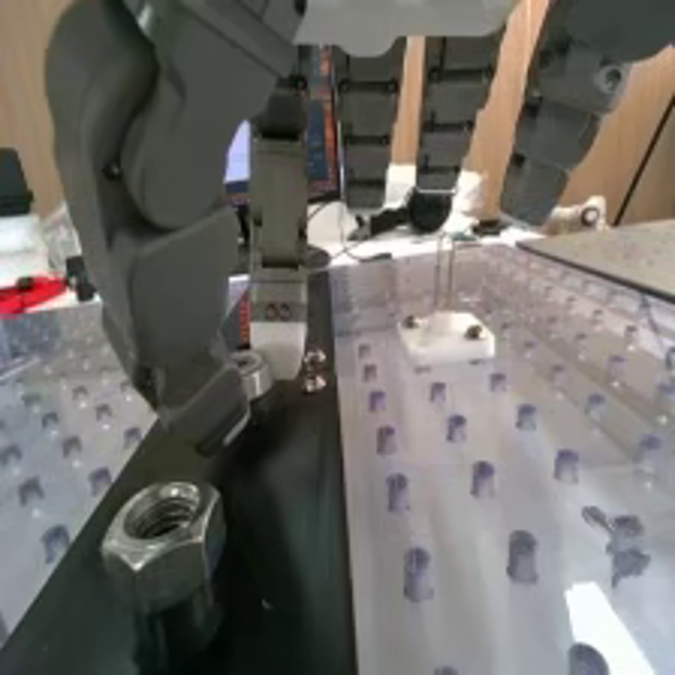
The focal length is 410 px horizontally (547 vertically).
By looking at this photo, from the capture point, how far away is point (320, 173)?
0.98 meters

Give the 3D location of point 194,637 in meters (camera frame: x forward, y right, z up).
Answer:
(0.073, -0.026, -0.040)

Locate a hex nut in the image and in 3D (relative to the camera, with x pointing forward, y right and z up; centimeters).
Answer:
(167,540), at (6.9, -2.9, -2.6)

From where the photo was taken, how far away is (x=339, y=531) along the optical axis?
3.66 inches

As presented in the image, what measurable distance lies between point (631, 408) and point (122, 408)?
0.20 metres

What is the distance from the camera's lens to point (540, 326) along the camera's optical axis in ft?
0.68

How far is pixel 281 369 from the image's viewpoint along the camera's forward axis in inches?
5.62

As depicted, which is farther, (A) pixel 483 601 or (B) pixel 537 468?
(B) pixel 537 468

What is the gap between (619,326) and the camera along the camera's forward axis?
0.640 feet

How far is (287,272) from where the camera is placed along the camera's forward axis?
14.4 cm

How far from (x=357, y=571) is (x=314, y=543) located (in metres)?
0.01

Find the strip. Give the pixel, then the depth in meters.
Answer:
[284, 528], 0.096 meters

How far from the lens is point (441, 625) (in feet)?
0.27

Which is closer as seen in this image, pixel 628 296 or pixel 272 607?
pixel 272 607

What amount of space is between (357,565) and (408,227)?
96.9 cm

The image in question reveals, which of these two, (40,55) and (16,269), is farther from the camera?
(40,55)

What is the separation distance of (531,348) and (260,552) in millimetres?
146

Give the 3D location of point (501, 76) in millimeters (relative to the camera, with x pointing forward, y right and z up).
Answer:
(2355, 918, 1123)

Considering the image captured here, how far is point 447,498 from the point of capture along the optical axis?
112mm
